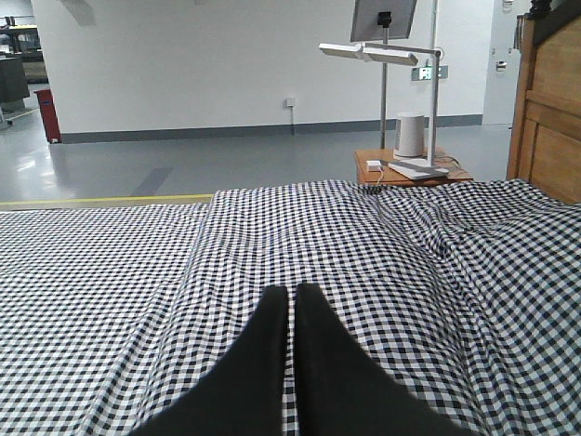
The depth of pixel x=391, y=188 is 1509 mm.
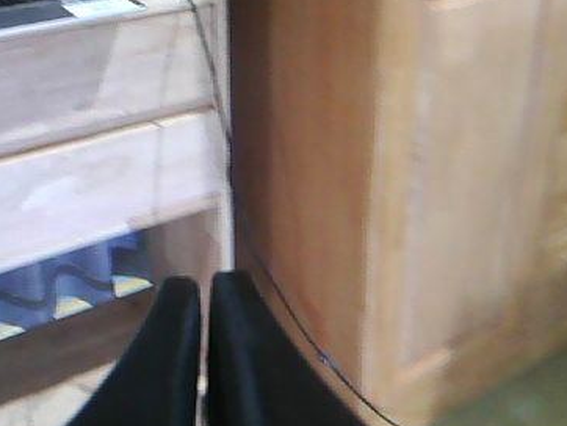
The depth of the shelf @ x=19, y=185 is 897 mm.
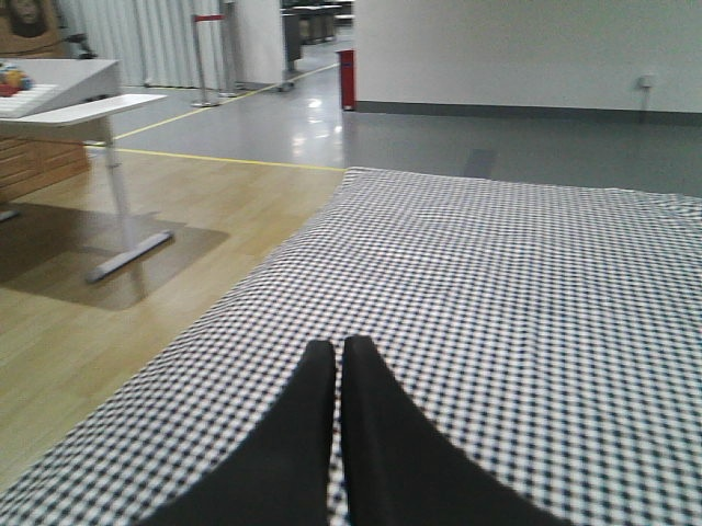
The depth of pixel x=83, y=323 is 2016 mm.
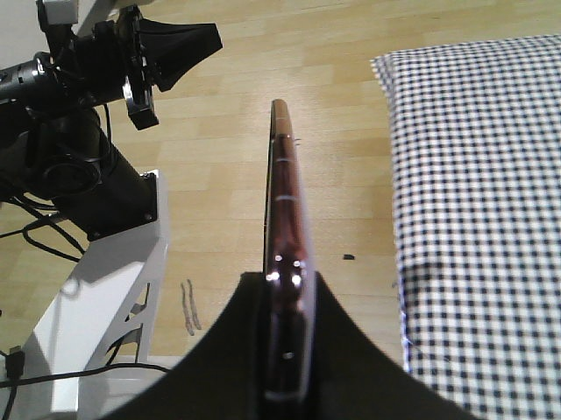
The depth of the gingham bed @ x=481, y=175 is 774 mm.
